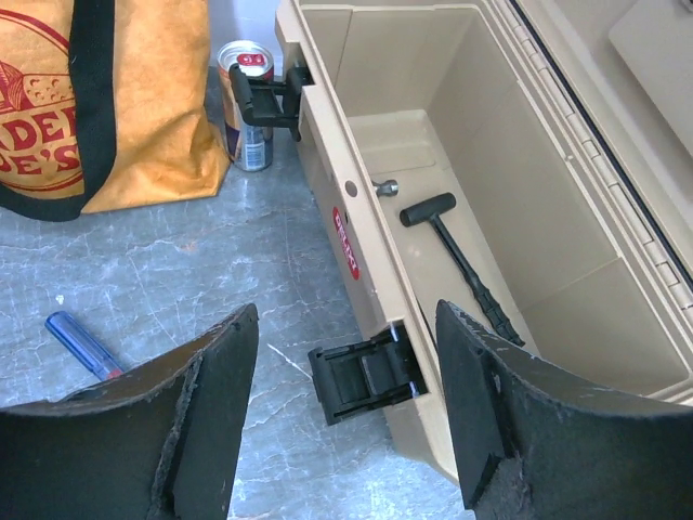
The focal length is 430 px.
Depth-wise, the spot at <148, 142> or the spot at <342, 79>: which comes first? spot at <148, 142>
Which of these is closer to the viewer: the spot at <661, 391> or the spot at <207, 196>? spot at <661, 391>
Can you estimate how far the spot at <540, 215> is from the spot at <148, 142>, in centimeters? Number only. 39.5
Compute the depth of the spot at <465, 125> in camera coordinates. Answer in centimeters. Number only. 51.6
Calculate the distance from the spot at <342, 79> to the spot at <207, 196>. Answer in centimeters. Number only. 20.5
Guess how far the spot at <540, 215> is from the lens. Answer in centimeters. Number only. 43.2
